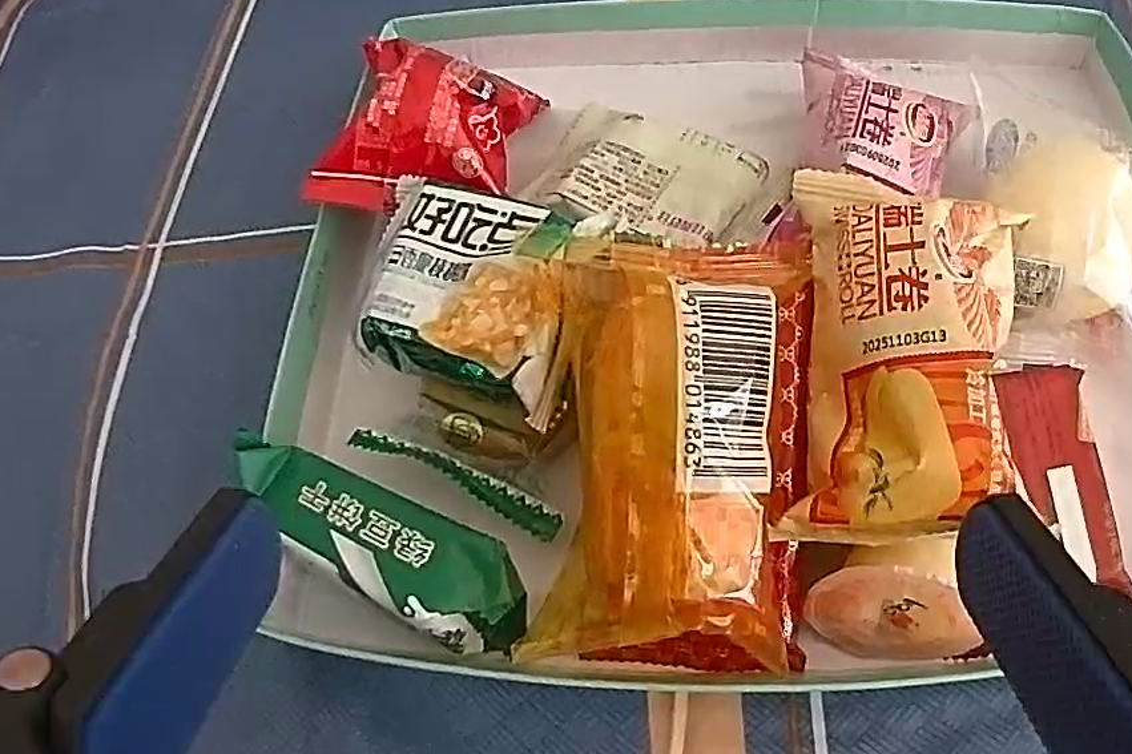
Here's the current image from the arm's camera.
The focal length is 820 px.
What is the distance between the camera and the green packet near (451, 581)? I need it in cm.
18.2 centimetres.
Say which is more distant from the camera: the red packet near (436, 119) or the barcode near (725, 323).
The red packet.
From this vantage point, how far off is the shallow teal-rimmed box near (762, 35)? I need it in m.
0.303 metres.
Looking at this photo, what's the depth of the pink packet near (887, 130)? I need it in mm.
239 millimetres.
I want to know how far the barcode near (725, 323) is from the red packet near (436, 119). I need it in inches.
4.9 inches.
